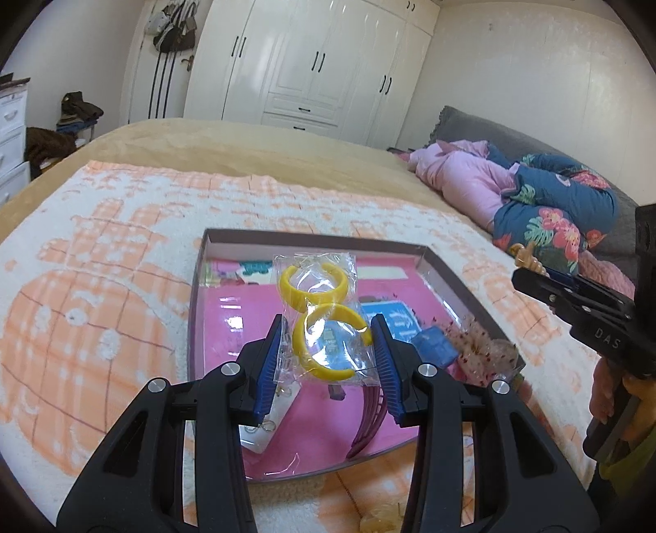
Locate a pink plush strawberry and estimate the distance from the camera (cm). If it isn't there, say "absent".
absent
which one closer to camera, the spot at pixel (215, 205) or the spot at pixel (292, 299)?
The spot at pixel (292, 299).
Find the pink-lined box. Give the pixel, then the depth in cm. If it isn't there, say "absent".
(197, 328), 16.1 cm
Check whether the distance from the camera to the spot at pixel (192, 399) is below 4 cm.
Nope.
